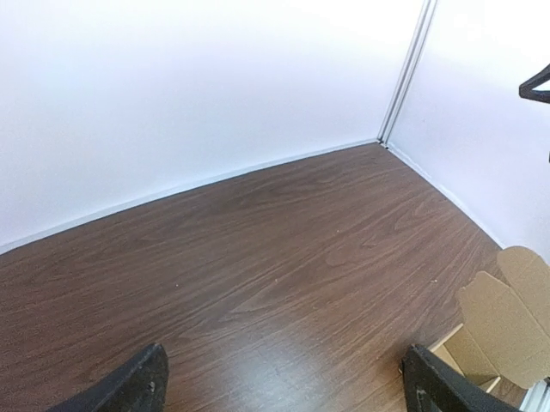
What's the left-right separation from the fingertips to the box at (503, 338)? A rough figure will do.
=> Right by 28 centimeters.
